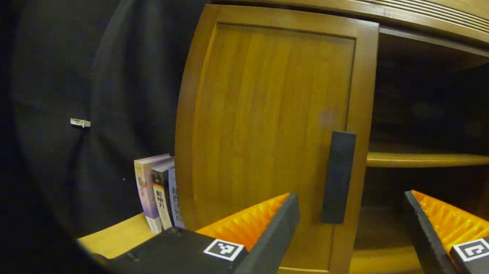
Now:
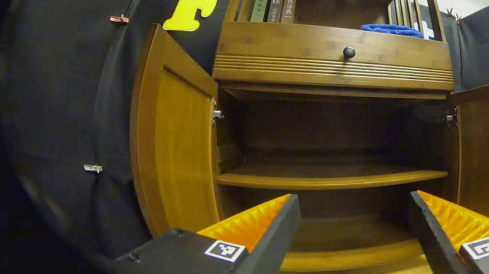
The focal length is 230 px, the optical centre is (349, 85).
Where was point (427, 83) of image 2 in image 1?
[483, 35]
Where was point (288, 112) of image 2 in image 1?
hidden
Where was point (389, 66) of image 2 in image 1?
[437, 5]
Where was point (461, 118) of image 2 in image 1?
out of view
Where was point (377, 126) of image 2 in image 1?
[408, 99]
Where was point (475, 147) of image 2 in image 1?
out of view
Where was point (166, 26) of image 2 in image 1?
out of view
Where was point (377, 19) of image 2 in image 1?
out of view
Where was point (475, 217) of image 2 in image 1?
on the gripper
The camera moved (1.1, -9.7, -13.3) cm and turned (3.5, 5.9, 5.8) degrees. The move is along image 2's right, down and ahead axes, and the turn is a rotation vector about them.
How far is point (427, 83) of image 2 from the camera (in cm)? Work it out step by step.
Same point in image 1: (483, 35)
Lens distortion: too large to triangulate
Estimated depth ~ 52.7 cm
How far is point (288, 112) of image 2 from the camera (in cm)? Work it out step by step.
Same point in image 1: hidden, so can't triangulate
Estimated depth ~ 76.5 cm
